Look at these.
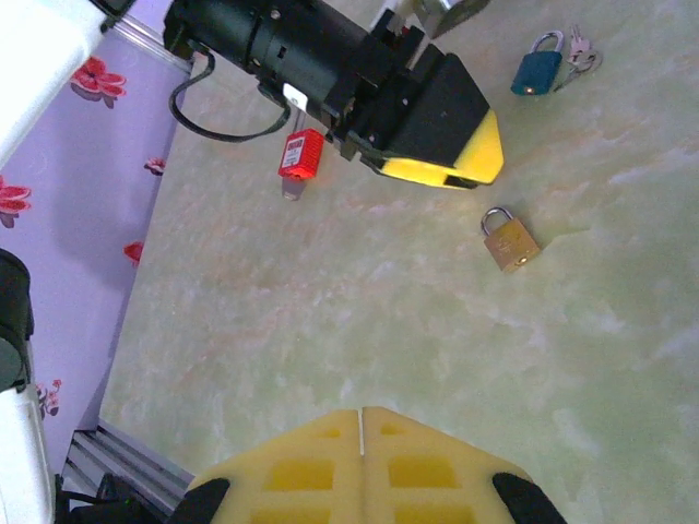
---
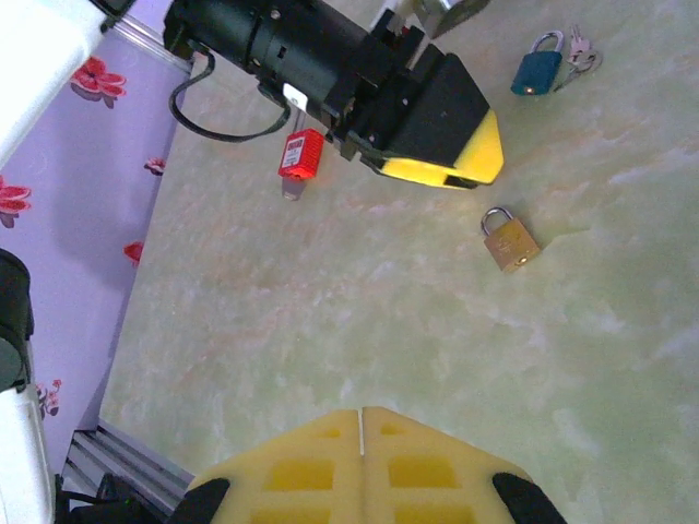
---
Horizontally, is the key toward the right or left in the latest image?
Right
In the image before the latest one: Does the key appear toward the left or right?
Right
